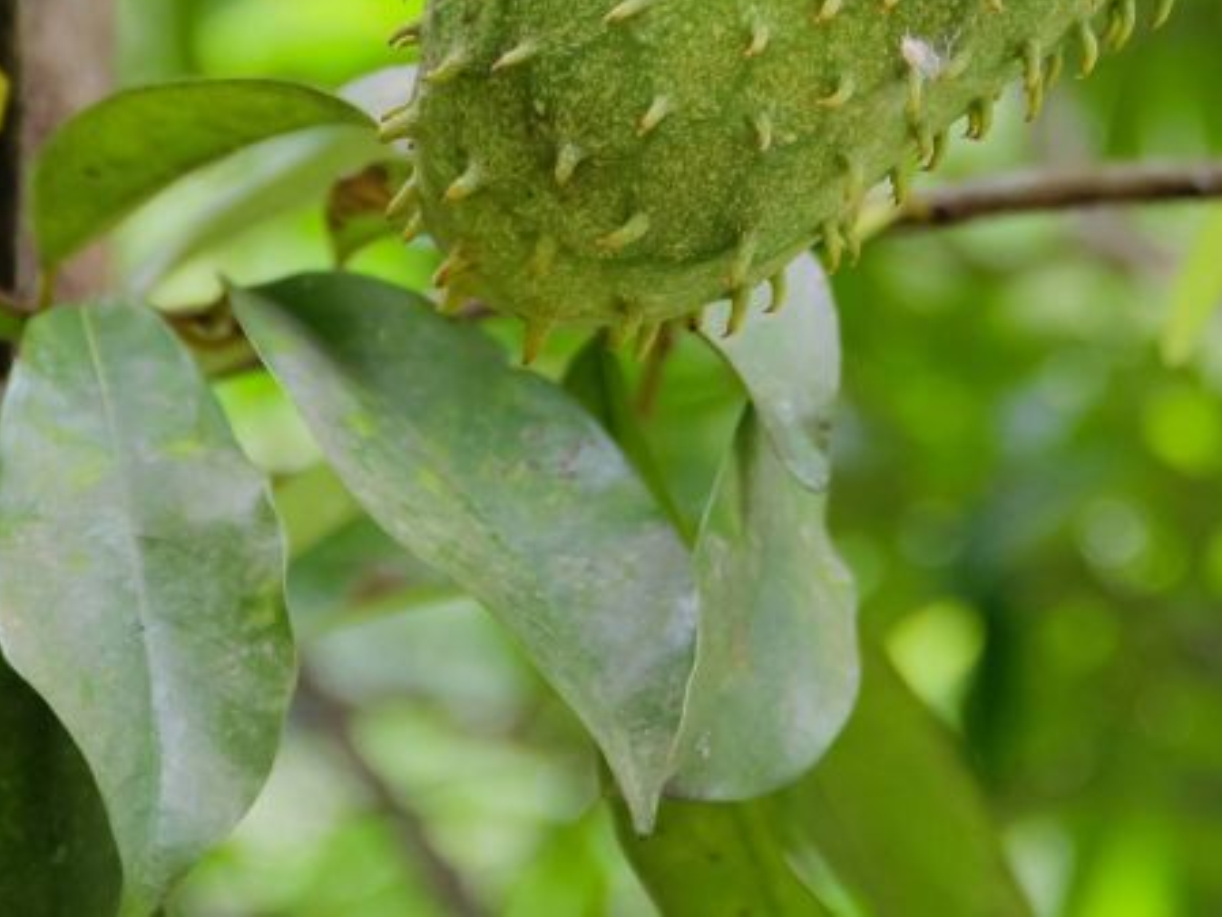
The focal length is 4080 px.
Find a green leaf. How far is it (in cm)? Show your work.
Location: (502, 496)
Edge pixels: (300, 281), (679, 714)
Apparent span = √((679 − 300)² + (714 − 281)²) = 575 px
True span ≈ 10.4 cm
Depth = focal length × true span / apparent span = 4080 × 10.4 / 575 = 73.8 cm
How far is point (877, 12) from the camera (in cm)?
72.3
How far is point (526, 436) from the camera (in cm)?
74.9
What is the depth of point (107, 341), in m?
0.75
